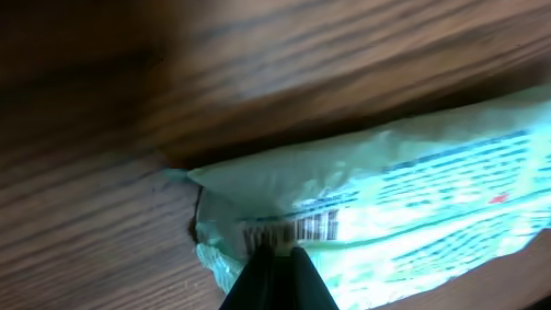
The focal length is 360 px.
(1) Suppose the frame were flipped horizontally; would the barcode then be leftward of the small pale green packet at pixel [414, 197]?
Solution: no
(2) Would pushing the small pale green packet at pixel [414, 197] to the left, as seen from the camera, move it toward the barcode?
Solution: yes
